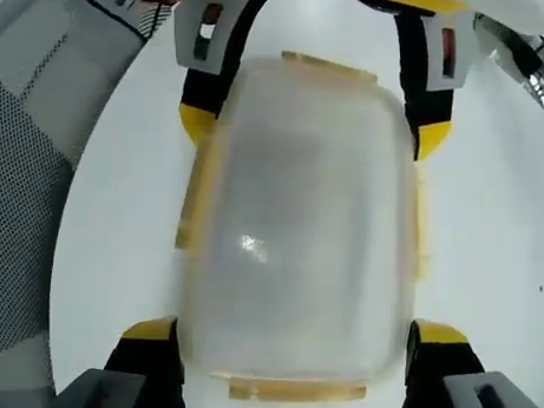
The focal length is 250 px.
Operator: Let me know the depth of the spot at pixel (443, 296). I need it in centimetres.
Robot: approximately 17.9cm
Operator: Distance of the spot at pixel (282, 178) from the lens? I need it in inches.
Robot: approximately 6.0in
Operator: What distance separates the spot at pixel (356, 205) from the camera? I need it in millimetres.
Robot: approximately 152mm
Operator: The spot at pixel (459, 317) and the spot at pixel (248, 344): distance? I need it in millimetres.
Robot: approximately 204mm
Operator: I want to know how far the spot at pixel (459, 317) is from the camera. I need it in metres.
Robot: approximately 0.174m
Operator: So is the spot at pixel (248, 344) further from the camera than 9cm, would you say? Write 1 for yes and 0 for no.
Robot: 1
